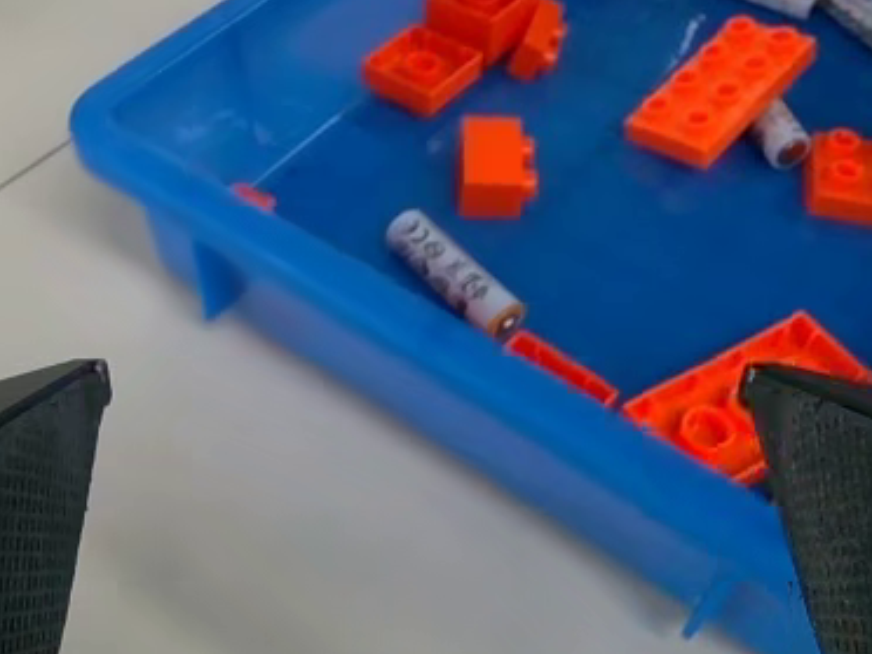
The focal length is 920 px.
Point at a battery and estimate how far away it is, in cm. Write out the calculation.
Pixel: (418, 237)
Edges: (394, 219), (513, 329)
Size in pixels = √((513 − 394)² + (329 − 219)²) = 162 px
Actual size ≈ 4.7 cm
Depth = focal length × actual size ÷ size in pixels = 920 × 4.7 ÷ 162 = 26.7 cm
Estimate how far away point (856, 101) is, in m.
0.312
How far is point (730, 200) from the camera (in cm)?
28.4
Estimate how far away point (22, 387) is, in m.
0.087
